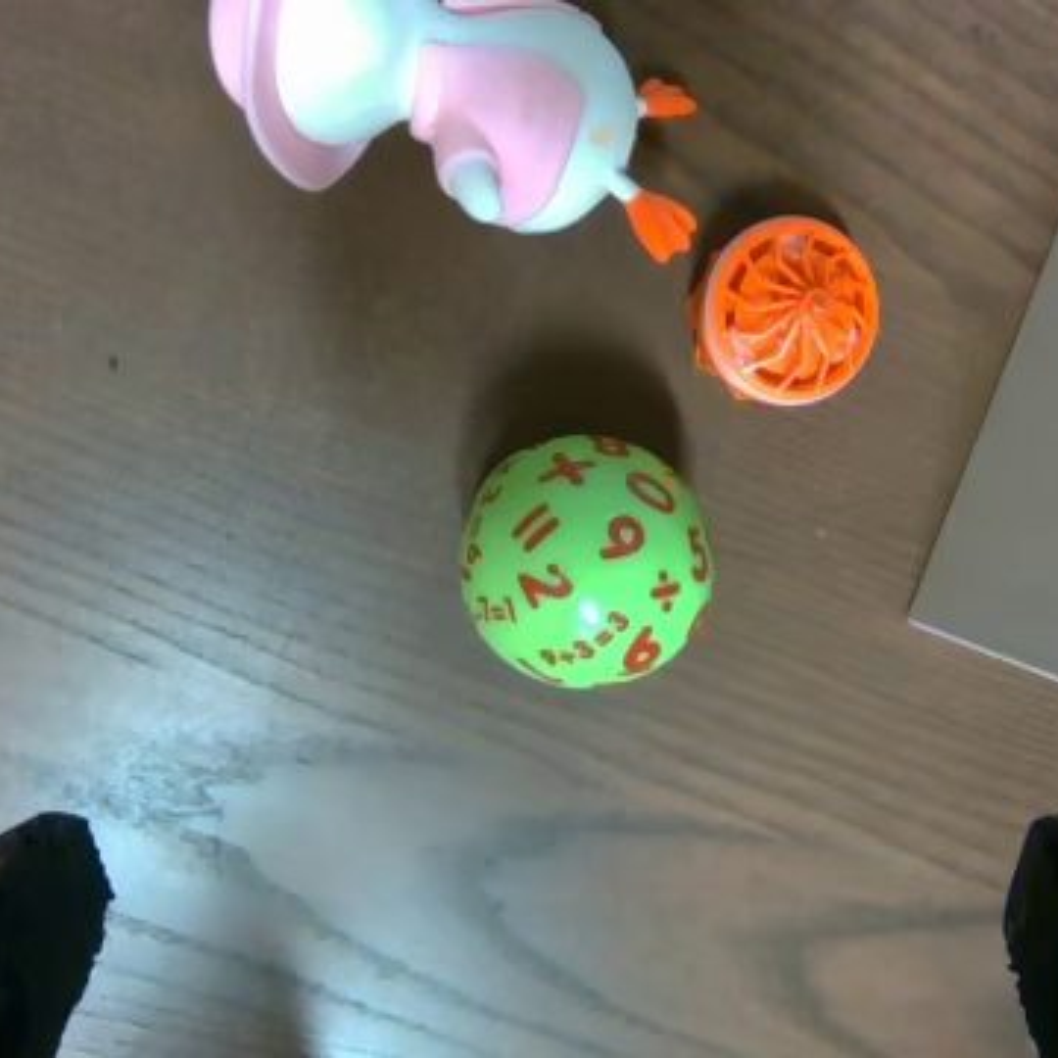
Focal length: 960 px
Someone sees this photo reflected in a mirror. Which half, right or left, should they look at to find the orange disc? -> left
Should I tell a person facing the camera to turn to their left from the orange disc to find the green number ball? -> no
